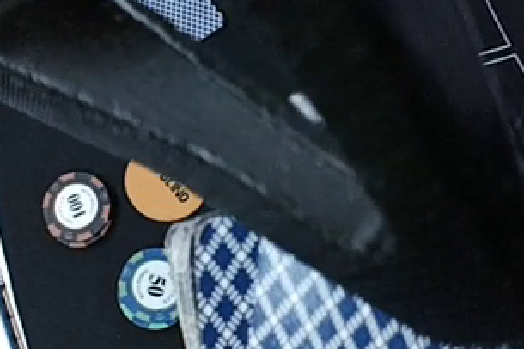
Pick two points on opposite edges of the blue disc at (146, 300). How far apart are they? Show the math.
Physical size: about 4.1 cm
Edges: (141, 251), (150, 328)
Size in the image = sqrt((150 - 141)^2 + (328 - 251)^2) = 78 px
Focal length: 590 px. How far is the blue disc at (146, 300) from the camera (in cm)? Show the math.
Distance from the camera = focal length * physical size / size in the image = 590 * 4.1 / 78 = 31.0 cm
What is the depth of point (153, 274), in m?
0.291
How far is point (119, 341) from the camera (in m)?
0.290
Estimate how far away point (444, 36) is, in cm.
3.4
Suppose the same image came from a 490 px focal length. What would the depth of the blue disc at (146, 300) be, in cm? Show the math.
Distance from the camera = focal length * physical size / size in the image = 490 * 4.1 / 78 = 25.8 cm
